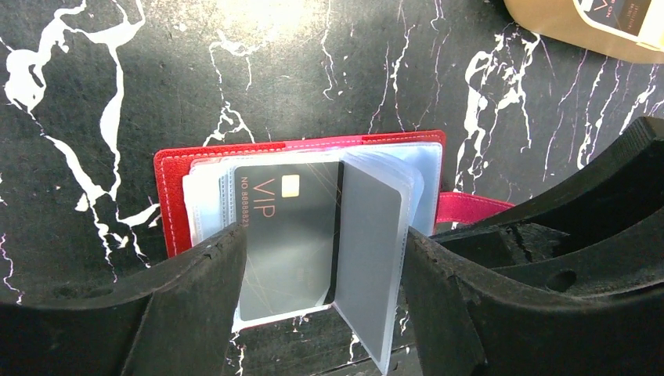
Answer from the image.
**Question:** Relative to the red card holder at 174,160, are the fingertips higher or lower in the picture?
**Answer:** The fingertips are lower in the picture.

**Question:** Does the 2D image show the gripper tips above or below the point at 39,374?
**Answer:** The gripper tips appear above the point at 39,374 in the 2D image.

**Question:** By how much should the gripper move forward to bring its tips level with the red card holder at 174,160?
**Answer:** Around 2.2 centimeters to go.

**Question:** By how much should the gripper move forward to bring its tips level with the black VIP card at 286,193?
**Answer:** Around 2.2 centimeters to go.

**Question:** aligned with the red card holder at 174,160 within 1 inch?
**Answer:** no

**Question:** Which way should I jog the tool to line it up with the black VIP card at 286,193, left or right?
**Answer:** Confirmed: left.

